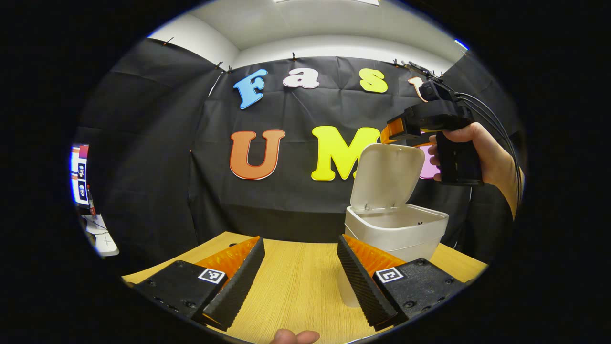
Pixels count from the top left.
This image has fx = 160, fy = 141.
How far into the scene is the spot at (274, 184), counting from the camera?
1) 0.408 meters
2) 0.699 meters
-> 2
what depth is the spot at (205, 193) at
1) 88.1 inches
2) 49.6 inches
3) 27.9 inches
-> 3
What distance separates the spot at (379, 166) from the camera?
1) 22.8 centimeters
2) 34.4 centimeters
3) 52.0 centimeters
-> 2
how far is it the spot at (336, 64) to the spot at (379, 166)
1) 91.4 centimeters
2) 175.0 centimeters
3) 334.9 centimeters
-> 1
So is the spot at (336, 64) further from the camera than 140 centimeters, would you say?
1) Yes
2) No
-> 2
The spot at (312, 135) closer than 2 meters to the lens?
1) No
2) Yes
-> 2
